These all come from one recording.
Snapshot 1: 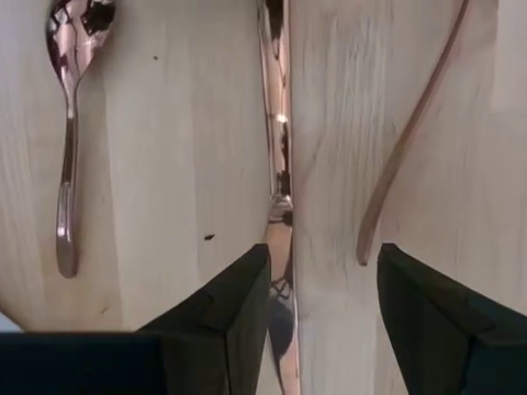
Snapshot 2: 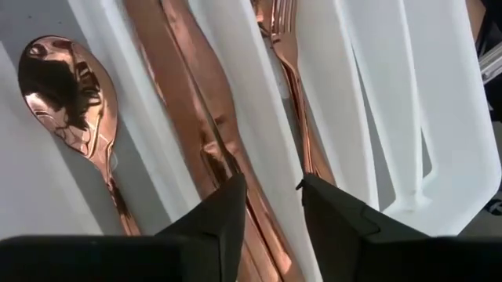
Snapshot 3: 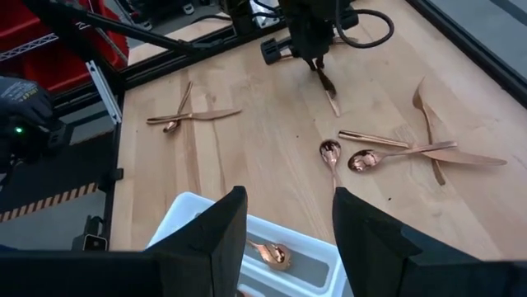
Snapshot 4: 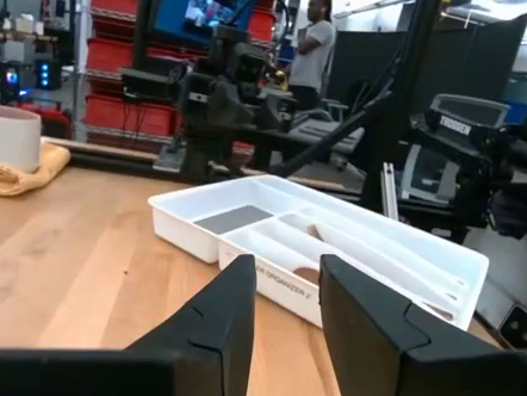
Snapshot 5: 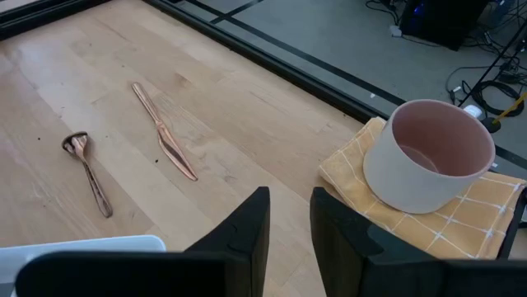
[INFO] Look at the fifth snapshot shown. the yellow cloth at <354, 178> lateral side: right
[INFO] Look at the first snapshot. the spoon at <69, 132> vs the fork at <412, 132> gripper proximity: the fork
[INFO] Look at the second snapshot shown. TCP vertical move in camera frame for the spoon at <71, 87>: up
